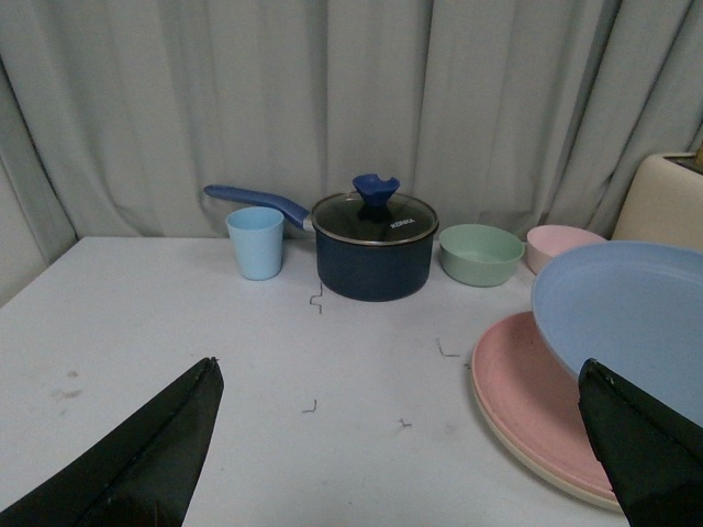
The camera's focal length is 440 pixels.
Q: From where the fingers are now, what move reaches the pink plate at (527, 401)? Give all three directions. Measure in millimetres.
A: right by 160 mm; down by 247 mm; forward by 220 mm
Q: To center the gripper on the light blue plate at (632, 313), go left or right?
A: right
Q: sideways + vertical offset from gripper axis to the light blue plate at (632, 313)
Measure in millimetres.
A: right by 248 mm; down by 163 mm
